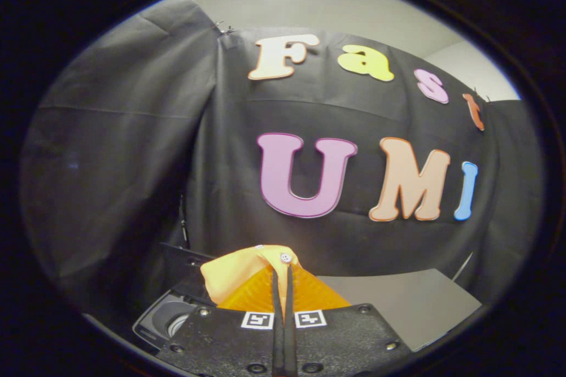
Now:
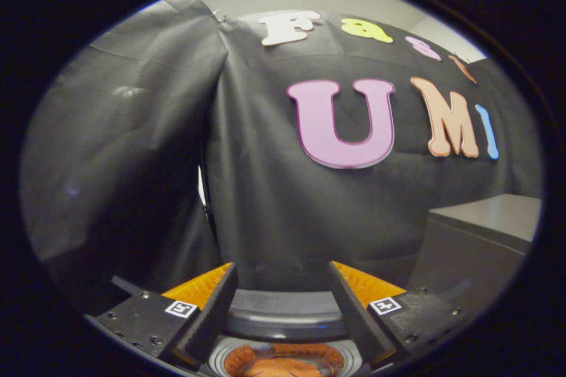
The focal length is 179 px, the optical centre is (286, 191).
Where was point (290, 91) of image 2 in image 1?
[259, 141]
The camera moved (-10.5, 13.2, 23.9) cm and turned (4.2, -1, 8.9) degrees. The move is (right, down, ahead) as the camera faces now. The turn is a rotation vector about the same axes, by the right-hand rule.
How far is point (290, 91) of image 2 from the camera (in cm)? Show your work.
In image 1: (259, 141)
Lens distortion: too large to triangulate
Depth by eye ≈ 34.8 cm
